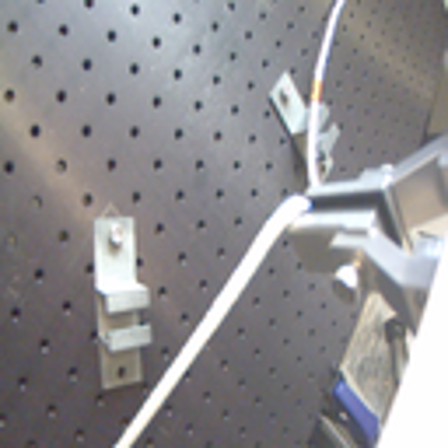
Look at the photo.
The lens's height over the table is 0.243 m.
